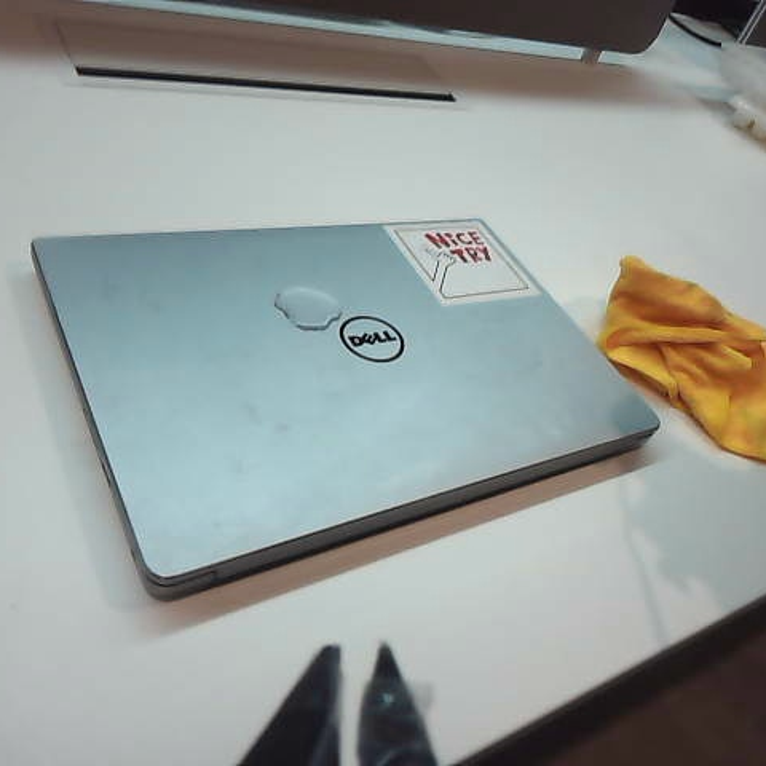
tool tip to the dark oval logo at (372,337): 35.0 centimeters.
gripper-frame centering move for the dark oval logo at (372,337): 2.8 centimeters to the left, 10.8 centimeters down.
